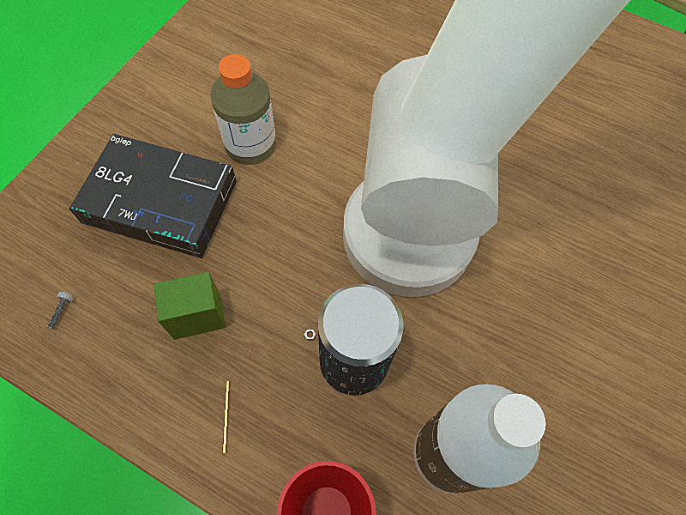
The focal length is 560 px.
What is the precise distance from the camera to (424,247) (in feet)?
1.715

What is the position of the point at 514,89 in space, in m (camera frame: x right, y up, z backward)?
(0.100, 0.098, -0.324)

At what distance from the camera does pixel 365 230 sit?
0.555 metres

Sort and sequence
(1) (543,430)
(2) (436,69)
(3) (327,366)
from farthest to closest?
1. (3) (327,366)
2. (2) (436,69)
3. (1) (543,430)

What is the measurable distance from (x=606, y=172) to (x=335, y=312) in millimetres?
394

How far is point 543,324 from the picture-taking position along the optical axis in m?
0.556

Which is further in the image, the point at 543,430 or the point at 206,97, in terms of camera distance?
the point at 206,97

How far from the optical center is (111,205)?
0.563m

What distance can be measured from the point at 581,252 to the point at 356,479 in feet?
1.158

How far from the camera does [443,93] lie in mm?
352

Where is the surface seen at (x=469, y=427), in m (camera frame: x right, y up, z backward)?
(0.080, -0.108, -0.353)

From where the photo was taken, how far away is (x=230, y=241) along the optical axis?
585 mm

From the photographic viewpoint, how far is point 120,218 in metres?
0.557

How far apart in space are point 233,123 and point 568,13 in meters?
0.362

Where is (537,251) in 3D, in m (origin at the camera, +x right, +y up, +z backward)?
(0.206, 0.007, -0.590)

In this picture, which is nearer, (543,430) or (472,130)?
(543,430)

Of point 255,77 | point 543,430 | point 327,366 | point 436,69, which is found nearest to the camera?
point 543,430

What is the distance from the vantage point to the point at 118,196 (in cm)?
56.7

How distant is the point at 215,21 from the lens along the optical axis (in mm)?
716

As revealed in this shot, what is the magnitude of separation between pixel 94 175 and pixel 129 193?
44 mm

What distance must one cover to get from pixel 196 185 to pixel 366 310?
25.2cm

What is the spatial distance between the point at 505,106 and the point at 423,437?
0.883 ft

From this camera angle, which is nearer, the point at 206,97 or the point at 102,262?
the point at 102,262
